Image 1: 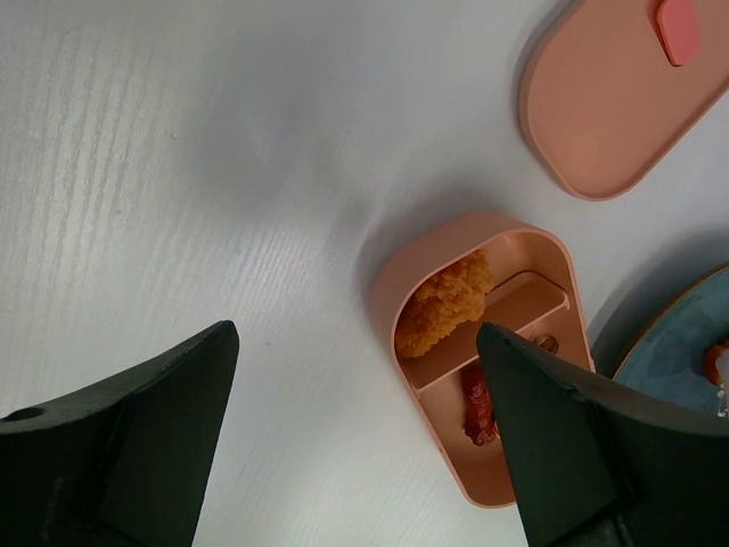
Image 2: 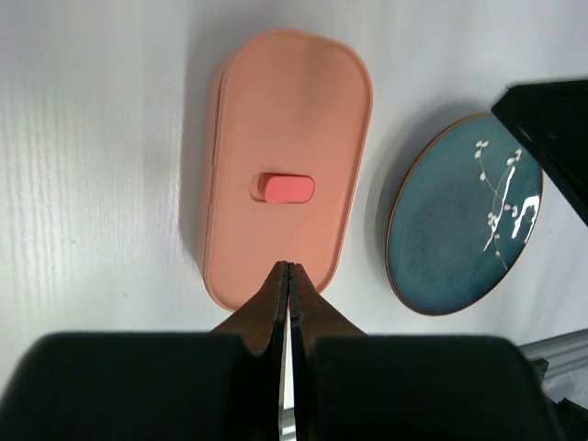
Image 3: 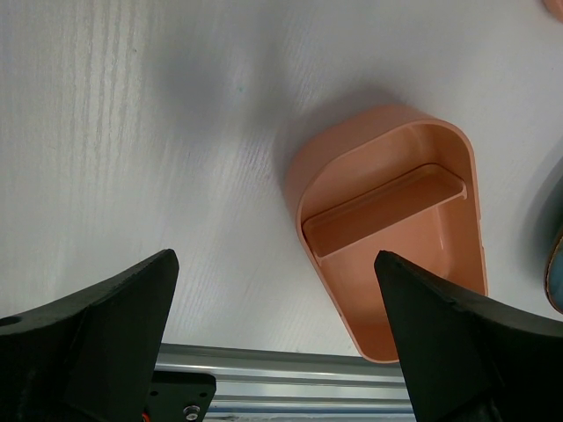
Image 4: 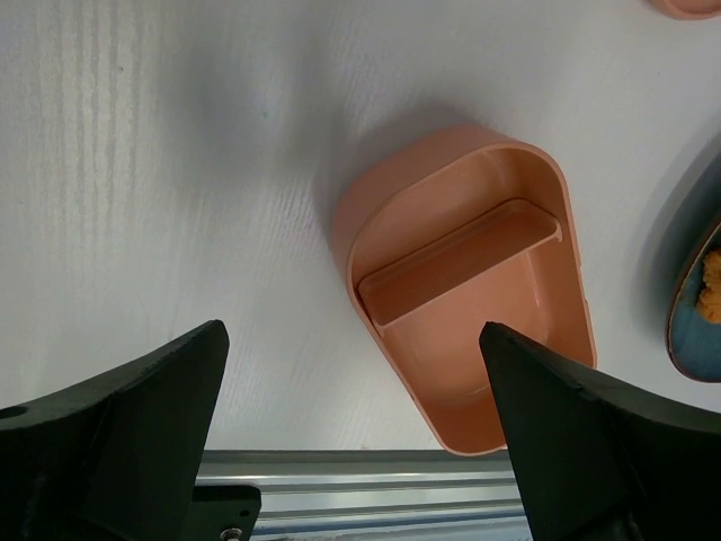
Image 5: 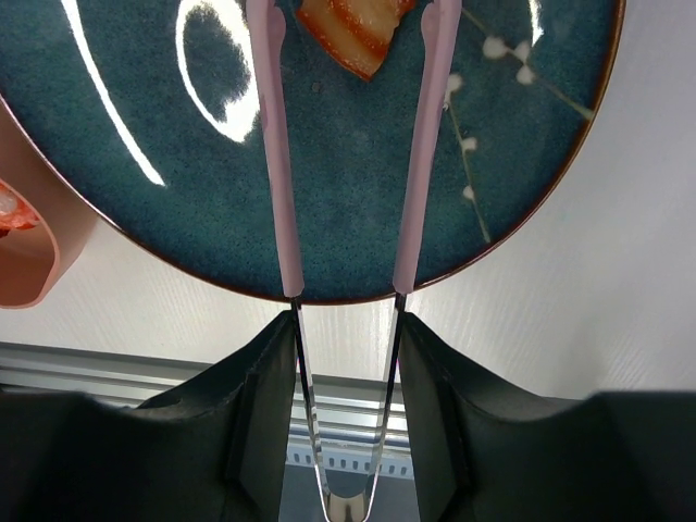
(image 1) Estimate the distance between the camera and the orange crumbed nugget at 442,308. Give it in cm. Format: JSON {"estimate_cm": 21.4}
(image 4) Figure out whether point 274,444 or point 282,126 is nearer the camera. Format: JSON {"estimate": "point 282,126"}
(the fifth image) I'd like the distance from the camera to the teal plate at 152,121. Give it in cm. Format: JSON {"estimate_cm": 17.7}
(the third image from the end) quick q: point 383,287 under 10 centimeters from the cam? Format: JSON {"estimate": false}
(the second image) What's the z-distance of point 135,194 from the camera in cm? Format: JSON {"estimate_cm": 24.7}
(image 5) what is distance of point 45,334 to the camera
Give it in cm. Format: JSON {"estimate_cm": 31.7}
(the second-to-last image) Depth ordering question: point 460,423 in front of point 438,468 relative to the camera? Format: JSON {"estimate": true}
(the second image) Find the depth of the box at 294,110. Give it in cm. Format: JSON {"estimate_cm": 22.2}
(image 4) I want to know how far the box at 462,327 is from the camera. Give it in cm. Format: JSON {"estimate_cm": 26.1}
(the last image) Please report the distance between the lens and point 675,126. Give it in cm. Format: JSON {"estimate_cm": 16.6}
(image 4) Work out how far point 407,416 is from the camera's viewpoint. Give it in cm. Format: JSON {"estimate_cm": 29.7}
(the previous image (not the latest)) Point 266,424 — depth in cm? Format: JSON {"estimate_cm": 26.5}
